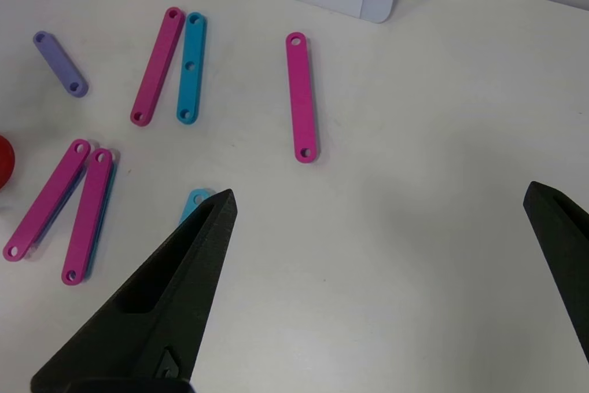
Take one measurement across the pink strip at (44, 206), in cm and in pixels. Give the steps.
Actual size ~ 13.0 cm
Edges: (10, 260), (86, 142)
Apparent size = sqrt((86 - 10)**2 + (260 - 142)**2) = 140 px
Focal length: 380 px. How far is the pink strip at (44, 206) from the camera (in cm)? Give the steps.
Depth = focal length * actual size / apparent size = 380 * 13.0 / 140 = 35.3 cm
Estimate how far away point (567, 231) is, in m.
0.10
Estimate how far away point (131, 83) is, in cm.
38.2
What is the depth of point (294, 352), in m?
0.32
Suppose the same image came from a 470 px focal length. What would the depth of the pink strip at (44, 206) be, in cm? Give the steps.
Depth = focal length * actual size / apparent size = 470 * 13.0 / 140 = 43.6 cm
